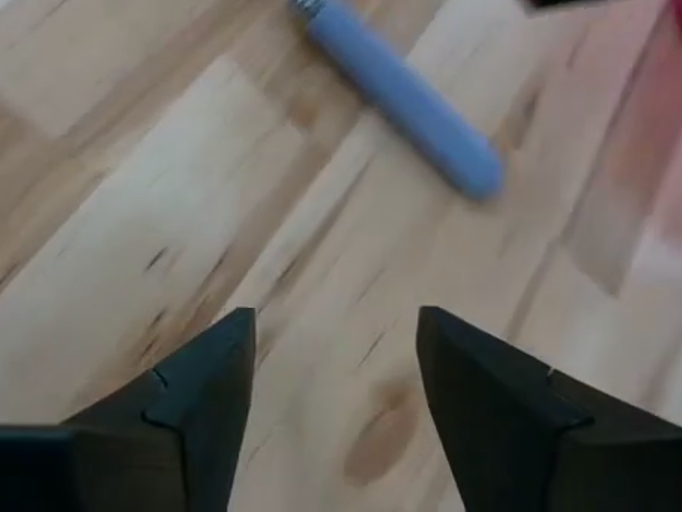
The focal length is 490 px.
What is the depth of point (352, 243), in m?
0.148
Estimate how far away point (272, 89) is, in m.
0.141
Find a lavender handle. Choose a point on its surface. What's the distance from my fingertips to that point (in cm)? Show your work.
Where the fingertips would meet: at (344, 331), depth: about 11.0 cm
Lavender handle: at (454, 146), depth: about 16.0 cm
Ahead = object depth - fingertip depth = 16.0 - 11.0 = 5.0 cm
Right of the fingertips: about 4.1 cm
Down from the fingertips: about -5.2 cm
Distance = sqrt(ahead^2 + right^2 + down^2) = sqrt(5.0^2 + 4.1^2 + (-5.2)^2) = 8.3 cm
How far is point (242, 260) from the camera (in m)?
0.133
